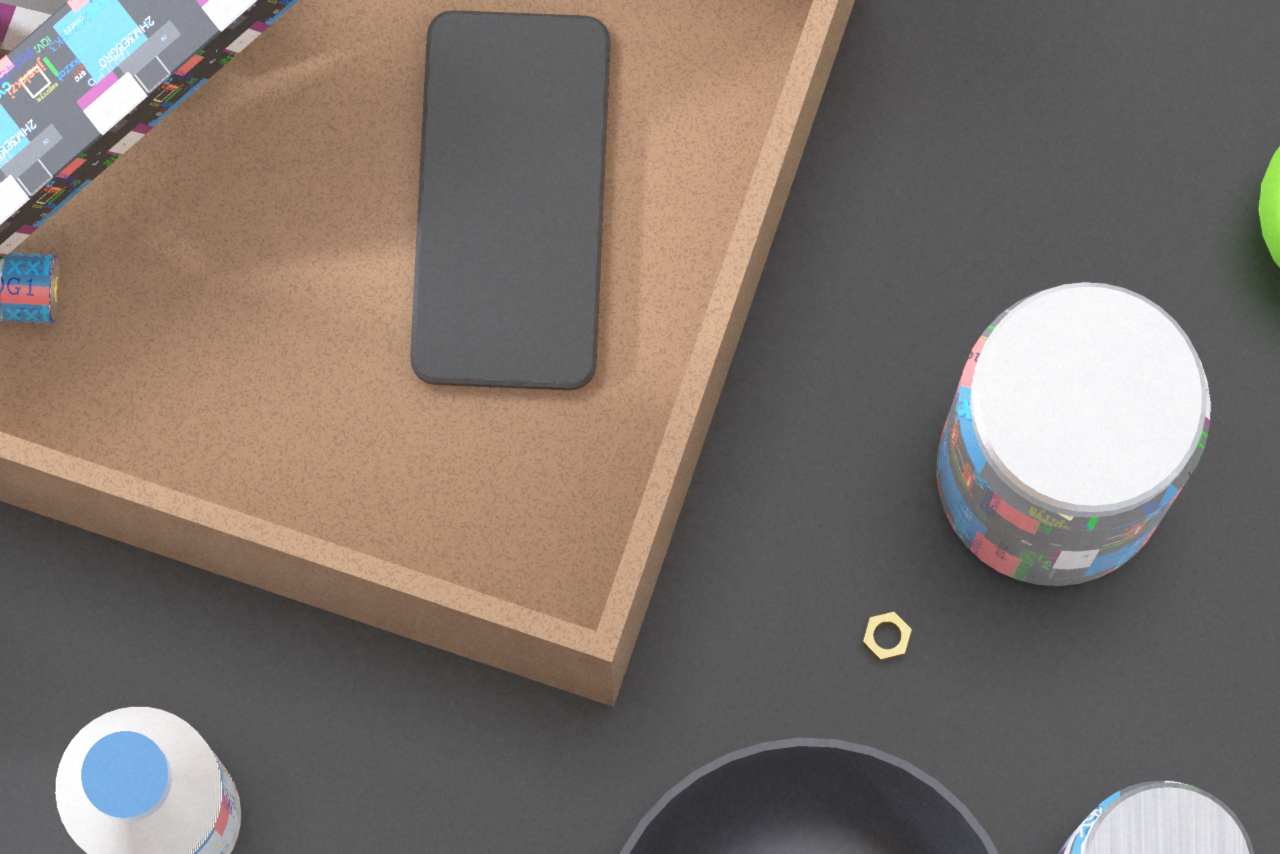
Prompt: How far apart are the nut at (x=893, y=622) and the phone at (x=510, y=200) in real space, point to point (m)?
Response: 0.2 m

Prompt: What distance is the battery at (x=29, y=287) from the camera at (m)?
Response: 1.7 m

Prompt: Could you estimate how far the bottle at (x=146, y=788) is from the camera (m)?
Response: 1.6 m

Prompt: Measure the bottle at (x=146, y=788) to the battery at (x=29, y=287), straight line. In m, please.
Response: 0.2 m

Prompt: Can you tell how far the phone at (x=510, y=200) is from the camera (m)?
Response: 1.7 m

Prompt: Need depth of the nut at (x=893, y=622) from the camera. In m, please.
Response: 1.7 m

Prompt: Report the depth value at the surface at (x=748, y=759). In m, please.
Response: 1.7 m

